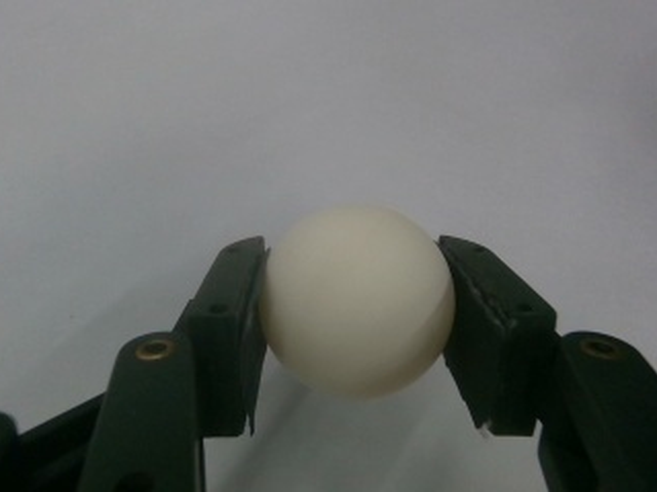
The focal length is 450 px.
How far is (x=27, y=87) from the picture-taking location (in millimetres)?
173

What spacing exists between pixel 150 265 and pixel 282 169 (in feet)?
0.202

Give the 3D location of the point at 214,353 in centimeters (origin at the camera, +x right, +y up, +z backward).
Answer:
(-1.7, -1.6, -6.5)

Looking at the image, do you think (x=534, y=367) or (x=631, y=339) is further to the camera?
(x=631, y=339)

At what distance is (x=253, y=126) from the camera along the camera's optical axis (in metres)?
0.181

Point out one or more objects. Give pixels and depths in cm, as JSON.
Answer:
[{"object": "white ball", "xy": [358, 300], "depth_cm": 7.0}]

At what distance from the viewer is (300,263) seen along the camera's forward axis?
7.4 centimetres

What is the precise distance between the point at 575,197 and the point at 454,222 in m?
0.059

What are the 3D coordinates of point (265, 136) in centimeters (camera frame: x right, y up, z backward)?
(-2.6, 4.4, -17.9)

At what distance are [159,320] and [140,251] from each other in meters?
0.026

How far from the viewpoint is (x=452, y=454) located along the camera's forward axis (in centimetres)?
12.6

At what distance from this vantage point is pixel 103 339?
126 millimetres

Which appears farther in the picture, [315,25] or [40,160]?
[315,25]

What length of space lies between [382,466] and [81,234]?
0.117 m

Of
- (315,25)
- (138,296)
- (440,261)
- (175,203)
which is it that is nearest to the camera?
(440,261)

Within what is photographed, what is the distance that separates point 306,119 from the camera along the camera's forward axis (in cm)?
18.9

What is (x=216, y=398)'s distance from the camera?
6.9 cm

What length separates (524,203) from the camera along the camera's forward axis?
0.601ft
